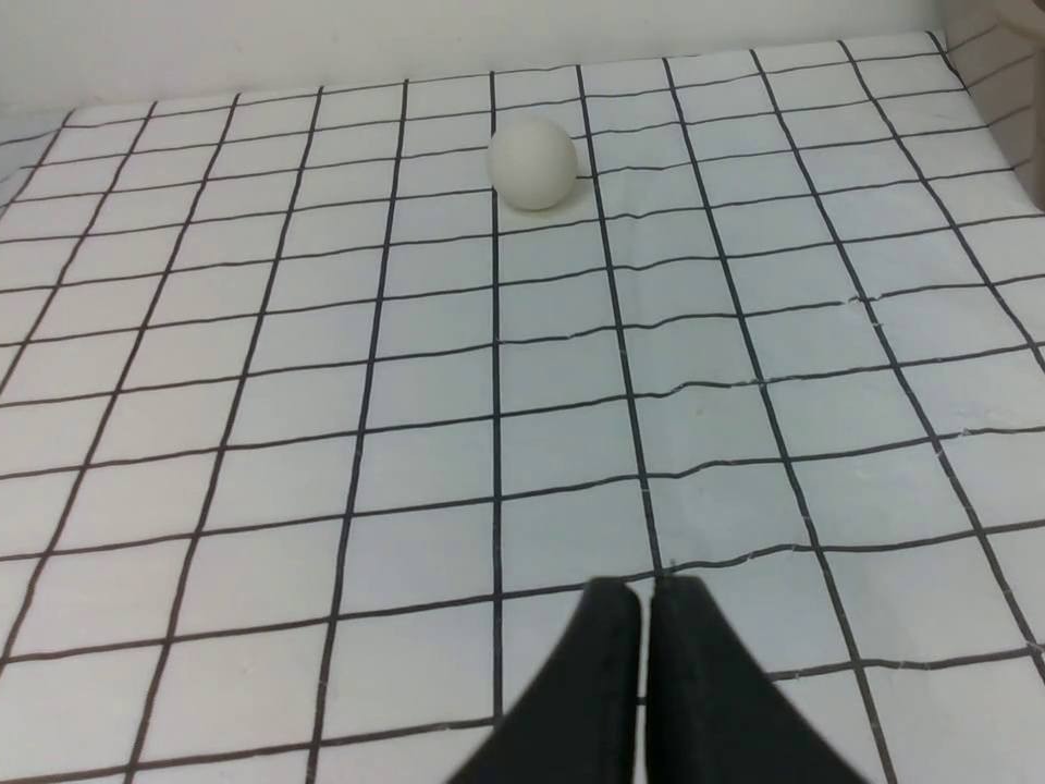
The ball: how wide?
Answer: ~3.9 cm
